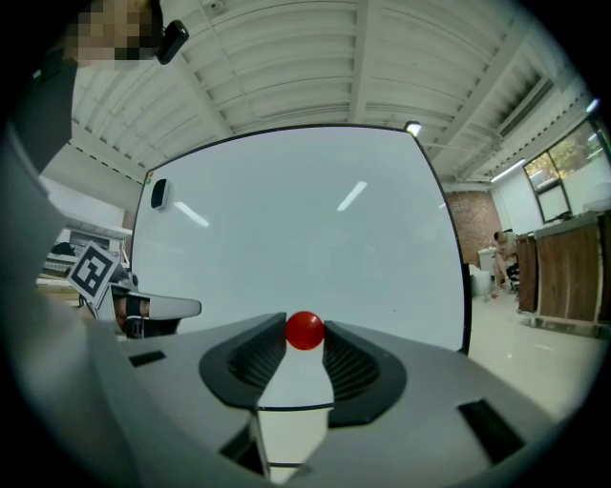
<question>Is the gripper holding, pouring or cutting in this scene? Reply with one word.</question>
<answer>holding</answer>
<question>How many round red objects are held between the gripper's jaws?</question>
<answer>just one</answer>
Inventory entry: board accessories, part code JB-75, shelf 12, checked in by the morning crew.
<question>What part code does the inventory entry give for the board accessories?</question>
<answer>JB-75</answer>
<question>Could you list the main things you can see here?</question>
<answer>whiteboard, gripper, red round object, black-and-white marker, wooden cabinet, window, ceiling beams</answer>
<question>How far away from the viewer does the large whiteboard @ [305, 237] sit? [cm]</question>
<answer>36.5</answer>
